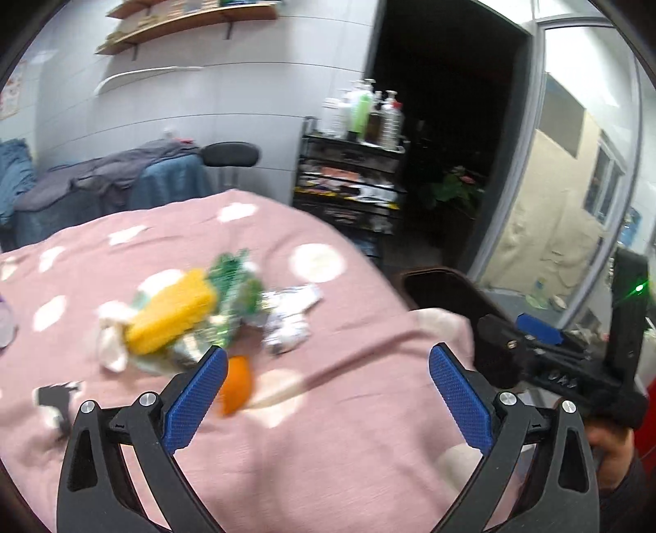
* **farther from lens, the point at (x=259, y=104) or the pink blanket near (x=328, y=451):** the point at (x=259, y=104)
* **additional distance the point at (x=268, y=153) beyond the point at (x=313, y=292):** 91.9 cm
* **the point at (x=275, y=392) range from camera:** 18.2 cm
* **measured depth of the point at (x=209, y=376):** 8.8 cm
